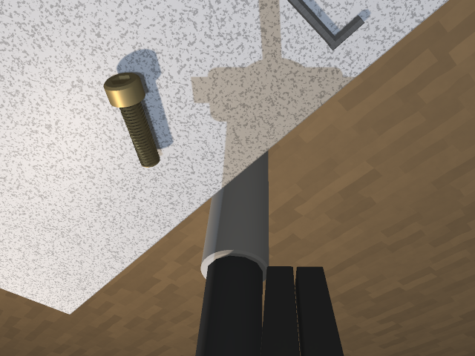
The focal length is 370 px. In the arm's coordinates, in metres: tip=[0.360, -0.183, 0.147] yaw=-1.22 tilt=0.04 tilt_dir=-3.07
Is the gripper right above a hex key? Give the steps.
Hex key: at (323, 28)
Going straight down, the gripper lands at: (277, 15)
Offset right in the picture: about 0.036 m
Offset up in the picture: about -0.007 m
Picture right, in the arm's axes = (cos(yaw), sin(yaw)) = (cos(-1.22), sin(-1.22)) = (0.344, -0.939)
Picture up, in the arm's axes = (-sin(yaw), cos(yaw)) = (0.939, 0.344)
Move = offset right * picture right + offset up * picture up = 0.036 * (0.344, -0.939) + (-0.007) * (0.939, 0.344) = (0.006, -0.036) m
New position = tip + move = (0.360, -0.183) + (0.006, -0.036) = (0.366, -0.219) m
Distance to move = sqrt(0.006^2 + (-0.036)^2) = 0.036 m
Lined up (within 0.02 m)? 0.036 >= 0.02, so no
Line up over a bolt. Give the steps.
Bolt: at (133, 114)
Going straight down, the gripper lands at: (277, 15)
Offset right in the picture: about -0.125 m
Offset up in the picture: about -0.077 m
Picture right, in the arm's axes = (cos(yaw), sin(yaw)) = (cos(-1.22), sin(-1.22)) = (0.344, -0.939)
Picture up, in the arm's axes = (-sin(yaw), cos(yaw)) = (0.939, 0.344)
Move = offset right * picture right + offset up * picture up = -0.125 * (0.344, -0.939) + (-0.077) * (0.939, 0.344) = (-0.115, 0.091) m
New position = tip + move = (0.360, -0.183) + (-0.115, 0.091) = (0.245, -0.092) m
Distance to move = sqrt((-0.115)^2 + 0.091^2) = 0.147 m
Lined up to begin with (within 0.02 m)? 0.147 >= 0.02, so no
